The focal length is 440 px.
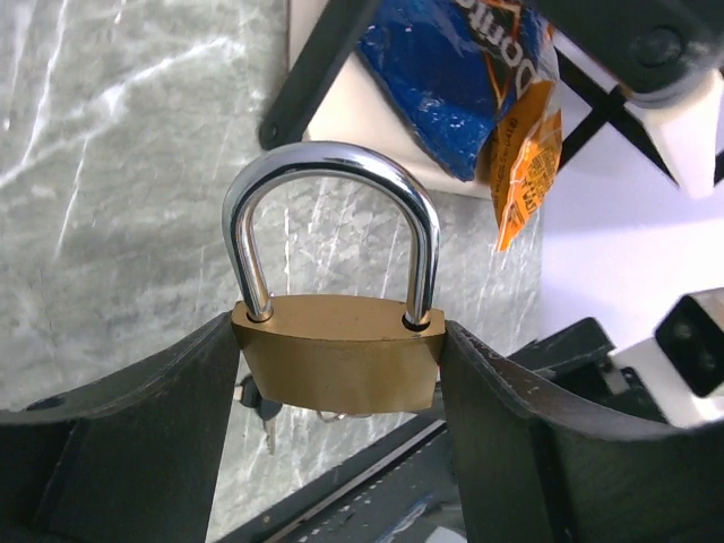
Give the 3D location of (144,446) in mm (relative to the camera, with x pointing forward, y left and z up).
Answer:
(79, 39, -31)

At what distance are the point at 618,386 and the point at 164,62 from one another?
0.30 meters

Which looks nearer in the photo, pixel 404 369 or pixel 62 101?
pixel 404 369

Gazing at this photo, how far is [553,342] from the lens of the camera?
0.25 metres

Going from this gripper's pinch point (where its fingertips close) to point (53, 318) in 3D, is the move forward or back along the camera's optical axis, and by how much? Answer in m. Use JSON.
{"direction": "forward", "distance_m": 0.052}

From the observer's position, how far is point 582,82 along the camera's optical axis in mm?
590

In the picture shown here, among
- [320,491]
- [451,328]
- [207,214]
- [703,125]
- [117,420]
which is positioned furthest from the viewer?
[320,491]

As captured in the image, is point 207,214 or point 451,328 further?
point 207,214

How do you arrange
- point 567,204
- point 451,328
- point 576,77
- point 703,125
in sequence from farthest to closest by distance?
point 567,204, point 576,77, point 703,125, point 451,328

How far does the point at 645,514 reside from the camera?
0.05 m

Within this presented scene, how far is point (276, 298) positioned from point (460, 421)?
0.07 meters

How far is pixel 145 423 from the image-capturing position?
79mm

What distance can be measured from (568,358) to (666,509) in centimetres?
21.1

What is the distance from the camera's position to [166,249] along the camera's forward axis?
0.24 meters

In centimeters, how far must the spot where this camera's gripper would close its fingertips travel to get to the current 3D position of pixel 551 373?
14.3

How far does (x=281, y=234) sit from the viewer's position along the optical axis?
30.5cm

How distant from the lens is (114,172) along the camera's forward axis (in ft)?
0.71

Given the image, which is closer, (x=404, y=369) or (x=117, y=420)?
(x=117, y=420)

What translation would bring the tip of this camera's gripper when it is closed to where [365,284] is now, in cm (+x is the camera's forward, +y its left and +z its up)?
(23.6, -1.1, 0.9)

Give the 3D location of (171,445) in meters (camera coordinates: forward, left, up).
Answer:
(0.090, 0.039, -0.035)

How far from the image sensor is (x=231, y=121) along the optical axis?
26.7 centimetres

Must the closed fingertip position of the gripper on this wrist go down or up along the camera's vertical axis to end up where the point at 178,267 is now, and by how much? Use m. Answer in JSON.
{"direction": "up", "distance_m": 0.021}

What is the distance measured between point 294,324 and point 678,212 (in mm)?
760

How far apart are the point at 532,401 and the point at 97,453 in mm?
72

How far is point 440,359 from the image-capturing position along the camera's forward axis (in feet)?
0.46

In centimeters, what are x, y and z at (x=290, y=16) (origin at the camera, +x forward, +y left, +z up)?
(28.8, 4.6, 16.9)

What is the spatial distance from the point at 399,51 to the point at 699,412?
286mm
